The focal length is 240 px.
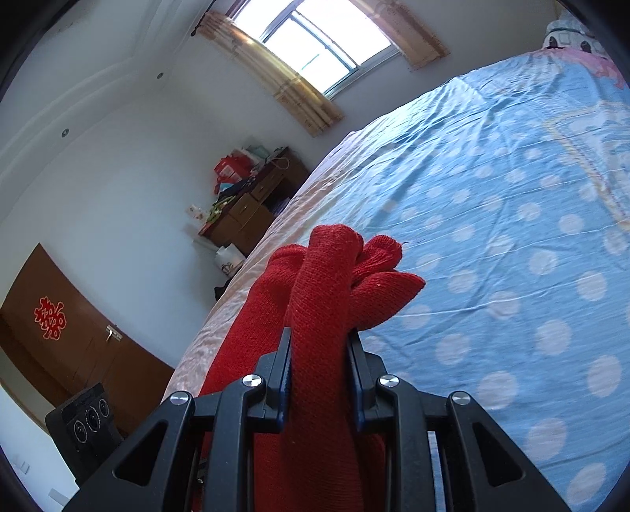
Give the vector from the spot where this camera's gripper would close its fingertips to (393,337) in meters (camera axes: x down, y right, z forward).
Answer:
(0.021, 0.067, 0.070)

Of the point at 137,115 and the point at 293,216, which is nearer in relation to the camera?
the point at 293,216

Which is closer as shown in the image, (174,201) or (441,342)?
(441,342)

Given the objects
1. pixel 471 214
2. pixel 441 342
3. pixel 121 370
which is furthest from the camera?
pixel 121 370

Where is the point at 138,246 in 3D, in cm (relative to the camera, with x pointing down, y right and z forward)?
(-21.4, -152.0, 163.6)

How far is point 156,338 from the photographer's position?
5.264 feet

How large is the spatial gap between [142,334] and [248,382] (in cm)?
206.1

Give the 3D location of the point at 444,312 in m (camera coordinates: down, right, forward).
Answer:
(0.034, 0.105, 0.178)

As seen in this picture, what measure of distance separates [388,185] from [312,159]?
2.079 m

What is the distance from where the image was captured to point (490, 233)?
186mm

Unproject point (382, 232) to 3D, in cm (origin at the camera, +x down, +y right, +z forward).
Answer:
(-5.5, 9.3, 32.7)

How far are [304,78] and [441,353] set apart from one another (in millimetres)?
2204

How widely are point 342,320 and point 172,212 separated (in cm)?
230.1

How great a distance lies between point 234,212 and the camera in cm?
173.0

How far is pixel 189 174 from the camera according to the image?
204.3cm

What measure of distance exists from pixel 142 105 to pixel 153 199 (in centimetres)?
134.9

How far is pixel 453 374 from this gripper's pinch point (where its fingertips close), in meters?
0.100

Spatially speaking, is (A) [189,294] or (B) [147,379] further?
(A) [189,294]

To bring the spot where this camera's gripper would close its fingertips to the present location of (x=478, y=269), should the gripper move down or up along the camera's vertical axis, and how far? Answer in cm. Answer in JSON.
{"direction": "up", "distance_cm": 3.8}

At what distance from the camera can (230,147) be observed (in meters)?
2.389

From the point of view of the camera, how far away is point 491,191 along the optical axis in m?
0.213

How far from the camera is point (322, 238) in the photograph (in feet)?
0.388

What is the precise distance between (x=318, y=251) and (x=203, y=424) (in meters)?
0.089

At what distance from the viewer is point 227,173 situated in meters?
2.114

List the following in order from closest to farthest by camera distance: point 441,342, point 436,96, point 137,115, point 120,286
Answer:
1. point 441,342
2. point 436,96
3. point 120,286
4. point 137,115

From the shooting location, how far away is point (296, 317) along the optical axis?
10.0 centimetres

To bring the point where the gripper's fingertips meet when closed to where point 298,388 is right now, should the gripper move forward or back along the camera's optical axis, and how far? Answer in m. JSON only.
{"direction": "back", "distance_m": 0.046}
